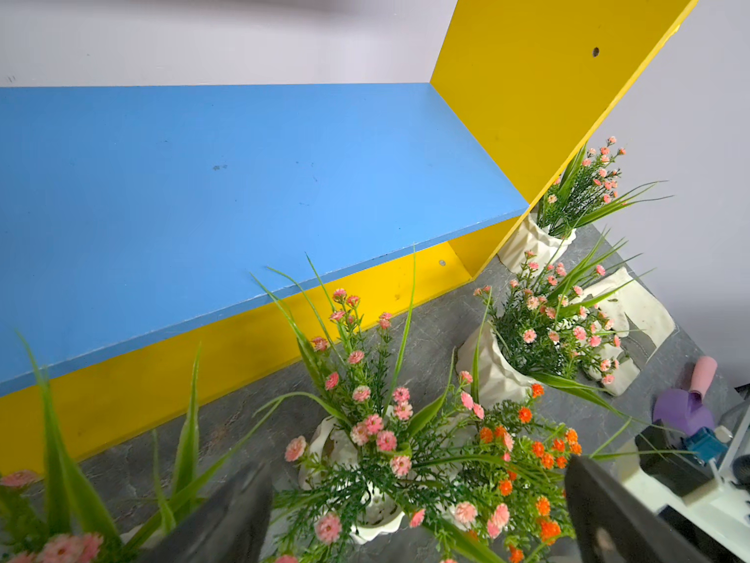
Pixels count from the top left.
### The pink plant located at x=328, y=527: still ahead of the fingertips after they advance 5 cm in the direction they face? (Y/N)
N

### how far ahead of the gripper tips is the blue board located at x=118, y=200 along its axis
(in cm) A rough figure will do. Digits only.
15

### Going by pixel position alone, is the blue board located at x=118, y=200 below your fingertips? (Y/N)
N

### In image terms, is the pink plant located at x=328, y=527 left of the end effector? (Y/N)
Y

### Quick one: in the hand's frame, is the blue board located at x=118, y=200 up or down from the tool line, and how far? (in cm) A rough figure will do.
4 up

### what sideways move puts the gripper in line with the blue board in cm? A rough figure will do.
19 to the left

